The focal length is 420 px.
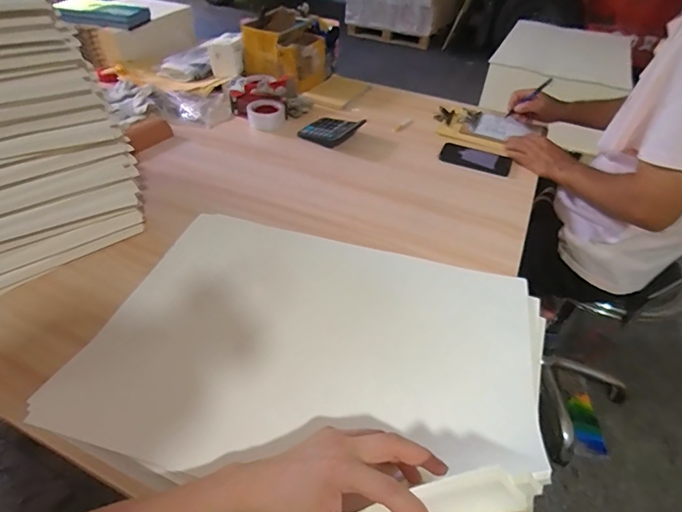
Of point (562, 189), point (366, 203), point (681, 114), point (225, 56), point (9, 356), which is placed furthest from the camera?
point (225, 56)

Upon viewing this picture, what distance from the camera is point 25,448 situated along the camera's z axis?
4.060 feet

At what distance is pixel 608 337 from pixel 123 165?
6.021ft

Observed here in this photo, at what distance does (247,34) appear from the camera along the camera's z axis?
3.692 ft

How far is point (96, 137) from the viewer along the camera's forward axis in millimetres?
669

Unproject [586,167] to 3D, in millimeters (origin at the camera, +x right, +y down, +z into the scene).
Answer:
(501, -181, 855)

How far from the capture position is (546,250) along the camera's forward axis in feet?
3.247

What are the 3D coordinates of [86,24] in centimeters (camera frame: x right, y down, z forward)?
(-74.3, -67.7, 122.5)

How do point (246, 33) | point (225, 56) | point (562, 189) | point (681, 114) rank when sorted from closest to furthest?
point (681, 114), point (562, 189), point (246, 33), point (225, 56)

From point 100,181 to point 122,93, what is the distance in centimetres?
63.1

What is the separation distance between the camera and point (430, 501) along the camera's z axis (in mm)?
330

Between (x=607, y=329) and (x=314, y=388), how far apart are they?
5.488 ft

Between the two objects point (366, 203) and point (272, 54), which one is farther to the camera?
point (272, 54)

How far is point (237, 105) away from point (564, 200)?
84.4 centimetres

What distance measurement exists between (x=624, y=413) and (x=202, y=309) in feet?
4.844

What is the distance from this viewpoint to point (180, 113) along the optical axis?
111.1 cm

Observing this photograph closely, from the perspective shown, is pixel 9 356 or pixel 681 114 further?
pixel 681 114

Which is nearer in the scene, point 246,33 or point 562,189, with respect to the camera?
point 562,189

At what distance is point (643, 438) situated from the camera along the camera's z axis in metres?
1.344

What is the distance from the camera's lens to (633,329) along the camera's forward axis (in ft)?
5.332

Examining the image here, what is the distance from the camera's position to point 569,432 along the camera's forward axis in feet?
4.149

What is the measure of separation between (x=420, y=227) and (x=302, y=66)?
2.250 feet

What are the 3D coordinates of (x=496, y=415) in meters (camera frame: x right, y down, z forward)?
(0.167, 0.171, 0.449)
